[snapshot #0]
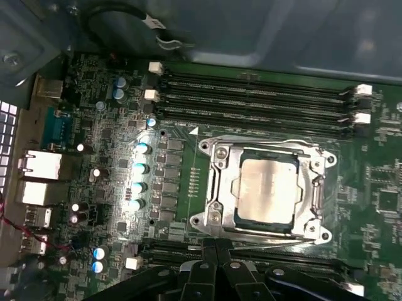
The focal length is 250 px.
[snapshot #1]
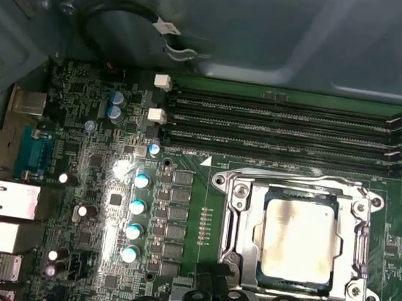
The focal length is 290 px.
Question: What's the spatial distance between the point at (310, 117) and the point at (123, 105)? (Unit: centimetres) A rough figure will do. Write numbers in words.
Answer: Eleven centimetres.

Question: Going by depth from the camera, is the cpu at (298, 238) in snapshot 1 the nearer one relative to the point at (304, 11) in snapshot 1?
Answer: No.

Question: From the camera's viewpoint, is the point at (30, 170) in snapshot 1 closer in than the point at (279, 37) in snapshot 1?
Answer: No.

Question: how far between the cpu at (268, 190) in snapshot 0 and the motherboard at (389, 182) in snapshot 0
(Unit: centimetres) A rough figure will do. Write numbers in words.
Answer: Nine centimetres.

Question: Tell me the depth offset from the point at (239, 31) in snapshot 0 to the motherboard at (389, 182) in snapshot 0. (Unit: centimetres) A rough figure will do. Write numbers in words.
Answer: Three centimetres.

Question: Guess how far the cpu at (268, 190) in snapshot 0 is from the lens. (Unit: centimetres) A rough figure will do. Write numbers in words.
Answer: Eighteen centimetres.

